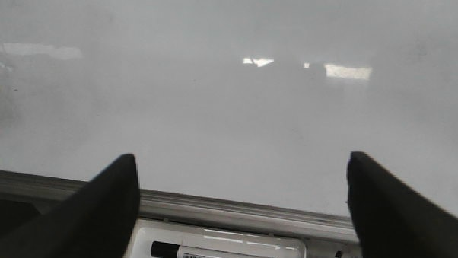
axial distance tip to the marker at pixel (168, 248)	231 mm
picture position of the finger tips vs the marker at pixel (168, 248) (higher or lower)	higher
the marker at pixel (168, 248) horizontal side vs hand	left
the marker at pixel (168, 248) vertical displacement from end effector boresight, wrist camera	down: 259 mm
